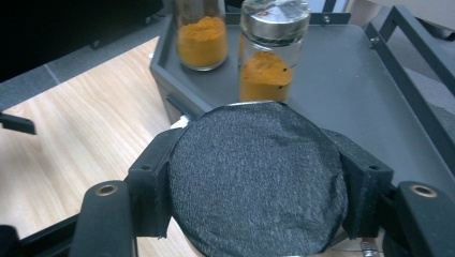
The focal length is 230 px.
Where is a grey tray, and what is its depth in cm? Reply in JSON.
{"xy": [347, 95], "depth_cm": 29.0}
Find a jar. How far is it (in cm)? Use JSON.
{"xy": [274, 19], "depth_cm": 18.6}
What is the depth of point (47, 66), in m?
1.50
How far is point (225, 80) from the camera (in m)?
0.31
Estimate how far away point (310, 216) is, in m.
0.07
